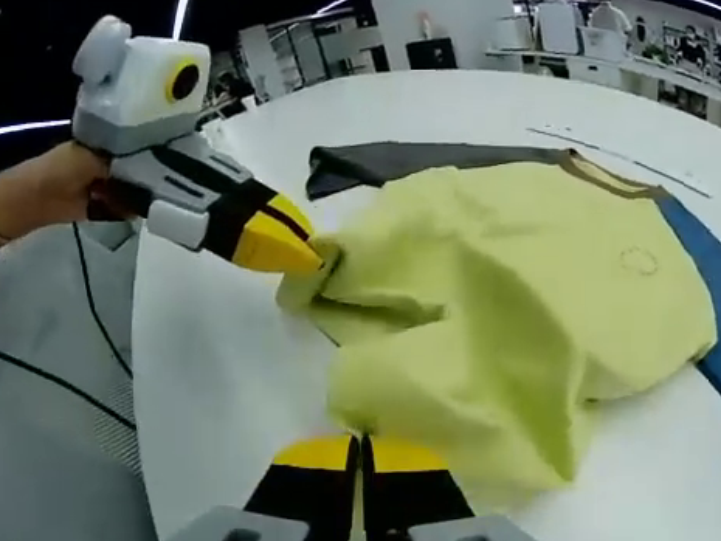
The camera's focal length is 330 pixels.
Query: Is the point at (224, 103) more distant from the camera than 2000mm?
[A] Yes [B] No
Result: A
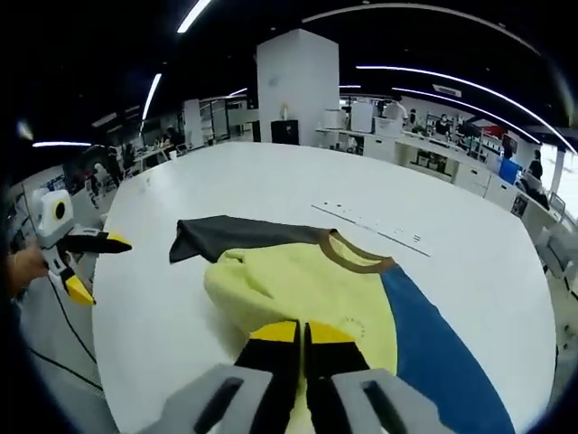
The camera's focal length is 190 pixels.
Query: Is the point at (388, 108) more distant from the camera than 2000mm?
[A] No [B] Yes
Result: B
